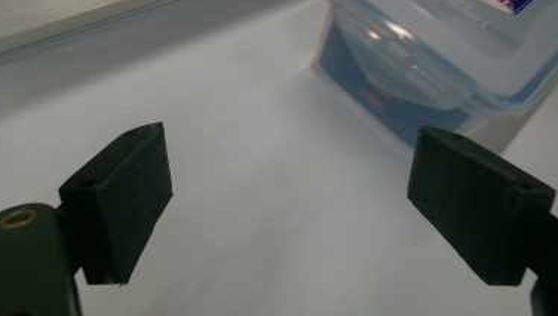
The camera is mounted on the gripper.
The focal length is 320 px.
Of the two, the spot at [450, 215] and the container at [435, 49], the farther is the container at [435, 49].
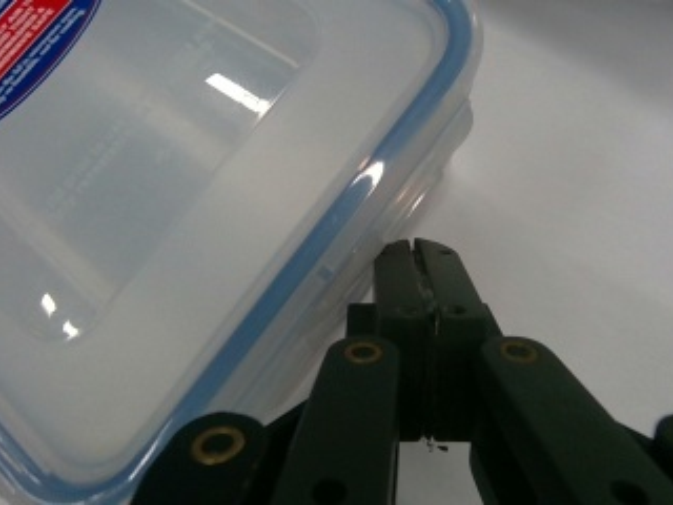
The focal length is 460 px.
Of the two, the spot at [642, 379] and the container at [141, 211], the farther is the container at [141, 211].
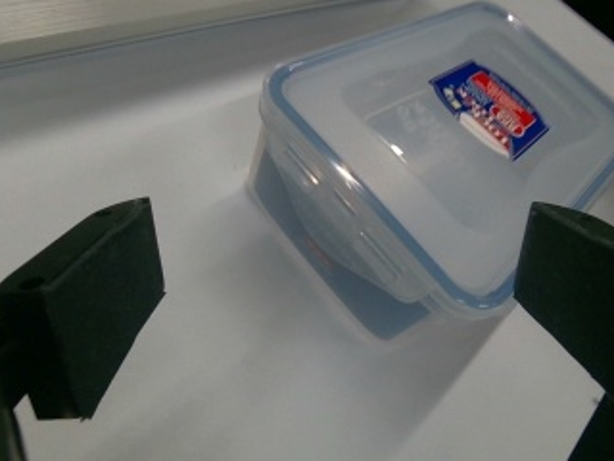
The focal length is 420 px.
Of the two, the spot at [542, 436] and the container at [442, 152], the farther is the spot at [542, 436].
